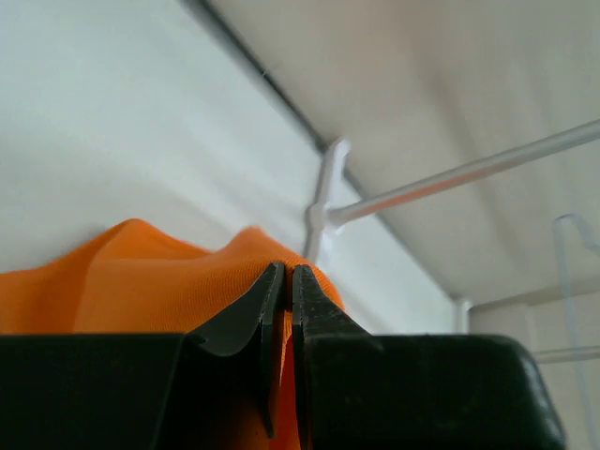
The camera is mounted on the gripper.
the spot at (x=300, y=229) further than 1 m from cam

no

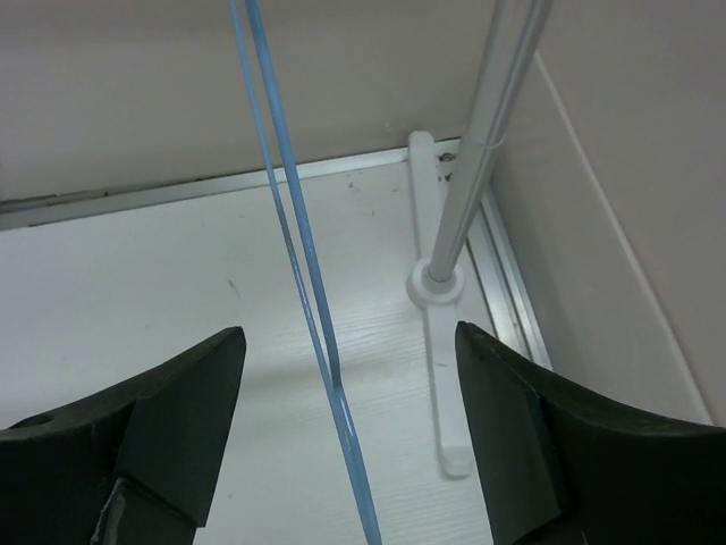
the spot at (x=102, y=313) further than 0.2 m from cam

yes

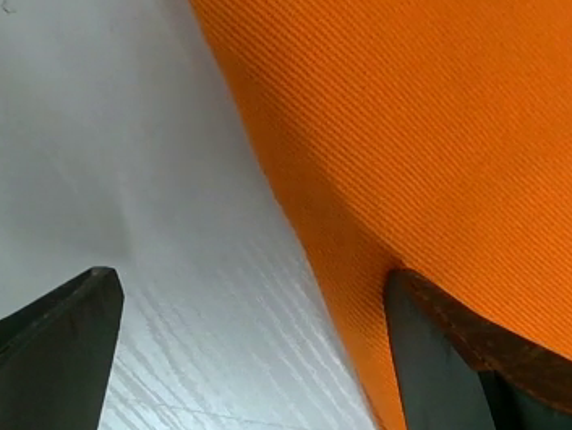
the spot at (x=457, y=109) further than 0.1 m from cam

yes

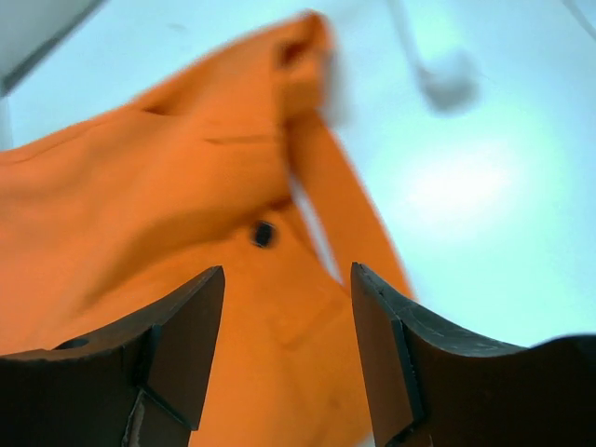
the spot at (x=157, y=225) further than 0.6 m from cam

no

